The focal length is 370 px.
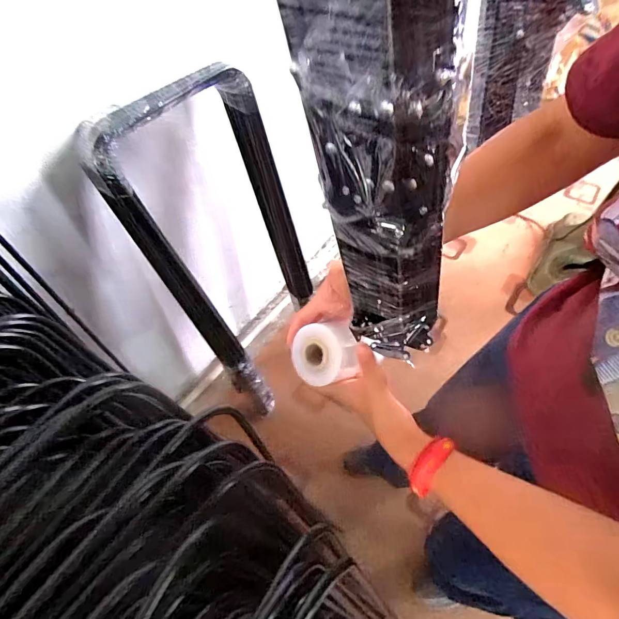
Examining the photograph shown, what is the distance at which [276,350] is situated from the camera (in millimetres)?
1302

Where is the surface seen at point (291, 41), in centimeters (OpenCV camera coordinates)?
(-1.0, -13.9, 19.1)

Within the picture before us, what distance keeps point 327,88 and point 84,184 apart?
2.372 ft

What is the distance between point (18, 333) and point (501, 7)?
0.767 metres

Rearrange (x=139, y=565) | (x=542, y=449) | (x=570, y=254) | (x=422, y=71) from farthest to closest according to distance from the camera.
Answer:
(x=570, y=254)
(x=542, y=449)
(x=139, y=565)
(x=422, y=71)

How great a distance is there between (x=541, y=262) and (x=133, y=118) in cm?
137.8

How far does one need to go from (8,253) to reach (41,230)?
0.130 meters

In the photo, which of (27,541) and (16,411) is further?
(16,411)

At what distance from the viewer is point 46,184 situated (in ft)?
2.160

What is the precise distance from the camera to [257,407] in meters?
1.157

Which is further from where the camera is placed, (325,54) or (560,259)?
(560,259)

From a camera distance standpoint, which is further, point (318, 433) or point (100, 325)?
point (318, 433)

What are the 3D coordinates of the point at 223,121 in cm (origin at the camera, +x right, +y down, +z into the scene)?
(-19.0, -41.7, 81.7)

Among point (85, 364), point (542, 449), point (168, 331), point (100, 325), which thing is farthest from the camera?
point (168, 331)

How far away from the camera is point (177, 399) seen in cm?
116.9

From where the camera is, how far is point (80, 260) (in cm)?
80.8

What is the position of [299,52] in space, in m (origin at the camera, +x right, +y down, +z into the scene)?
(-0.005, -0.135, 0.193)

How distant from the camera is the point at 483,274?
141.2 cm

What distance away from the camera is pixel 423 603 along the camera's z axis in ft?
2.808

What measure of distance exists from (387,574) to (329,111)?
41.04 inches

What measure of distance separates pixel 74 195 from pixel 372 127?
2.411 feet

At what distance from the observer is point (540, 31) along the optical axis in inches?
14.38

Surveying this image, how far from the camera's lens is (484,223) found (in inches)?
14.50
